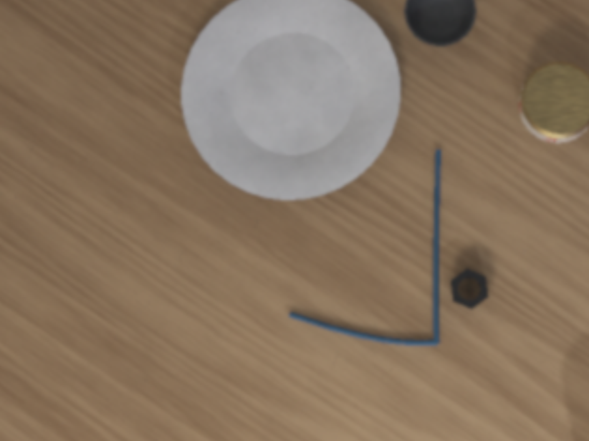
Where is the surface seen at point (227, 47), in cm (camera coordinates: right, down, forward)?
(-7.4, -19.2, 113.5)

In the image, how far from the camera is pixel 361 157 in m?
1.098

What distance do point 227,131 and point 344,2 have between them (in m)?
0.193

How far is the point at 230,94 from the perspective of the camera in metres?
1.136

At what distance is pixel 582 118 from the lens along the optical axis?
3.427 ft

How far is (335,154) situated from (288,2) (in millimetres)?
178

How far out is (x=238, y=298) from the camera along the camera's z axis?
3.669 ft

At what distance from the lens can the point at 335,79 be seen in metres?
1.120

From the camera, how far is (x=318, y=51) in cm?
112.6

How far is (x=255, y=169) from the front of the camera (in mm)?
1117

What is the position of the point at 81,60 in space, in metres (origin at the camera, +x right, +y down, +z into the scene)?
(-0.235, -0.179, 1.169)

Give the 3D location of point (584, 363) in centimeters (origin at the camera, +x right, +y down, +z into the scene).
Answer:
(31.0, 15.5, 105.6)

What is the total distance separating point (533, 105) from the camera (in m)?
1.053

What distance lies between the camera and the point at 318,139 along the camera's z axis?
1.117m
